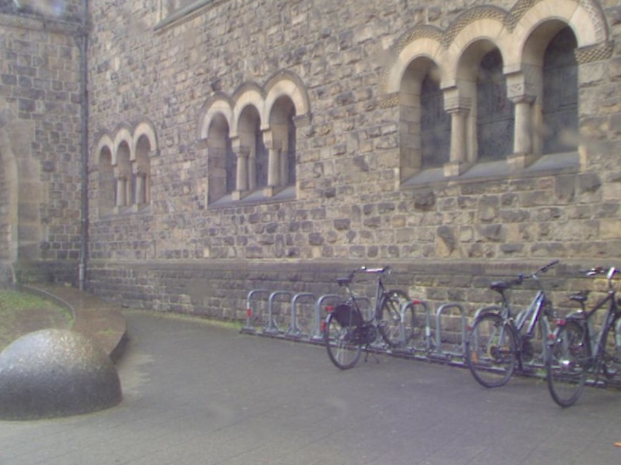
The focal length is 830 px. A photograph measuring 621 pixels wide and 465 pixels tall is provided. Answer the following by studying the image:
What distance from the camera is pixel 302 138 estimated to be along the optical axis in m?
13.3

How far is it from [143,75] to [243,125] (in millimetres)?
4146

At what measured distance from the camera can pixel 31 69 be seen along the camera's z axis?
19845 mm

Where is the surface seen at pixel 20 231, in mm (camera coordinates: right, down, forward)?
(-6886, -29, 19567)

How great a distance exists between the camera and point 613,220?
8.87 metres

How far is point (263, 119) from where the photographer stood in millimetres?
14223

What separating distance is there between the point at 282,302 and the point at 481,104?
4616mm

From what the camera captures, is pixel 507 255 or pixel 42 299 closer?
pixel 507 255

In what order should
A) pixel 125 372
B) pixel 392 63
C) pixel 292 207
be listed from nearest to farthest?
1. pixel 125 372
2. pixel 392 63
3. pixel 292 207

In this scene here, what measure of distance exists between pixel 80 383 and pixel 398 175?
18.5 ft

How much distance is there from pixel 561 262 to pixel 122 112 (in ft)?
40.8

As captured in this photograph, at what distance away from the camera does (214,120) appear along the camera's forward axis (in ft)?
51.5

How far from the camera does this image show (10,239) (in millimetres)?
20130

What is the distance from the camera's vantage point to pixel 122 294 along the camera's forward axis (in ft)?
61.0

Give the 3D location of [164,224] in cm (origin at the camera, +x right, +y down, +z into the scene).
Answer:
(-306, -16, 1721)

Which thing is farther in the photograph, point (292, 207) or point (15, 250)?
point (15, 250)

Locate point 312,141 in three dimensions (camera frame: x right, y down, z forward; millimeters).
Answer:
(11, -1379, 13117)

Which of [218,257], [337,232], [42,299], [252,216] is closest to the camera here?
[337,232]

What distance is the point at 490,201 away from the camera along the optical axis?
10.1m

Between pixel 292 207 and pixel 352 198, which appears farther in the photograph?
pixel 292 207

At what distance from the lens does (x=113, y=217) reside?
19.4 m

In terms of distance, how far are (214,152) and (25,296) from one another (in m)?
5.86

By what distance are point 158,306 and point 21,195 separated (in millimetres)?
5111
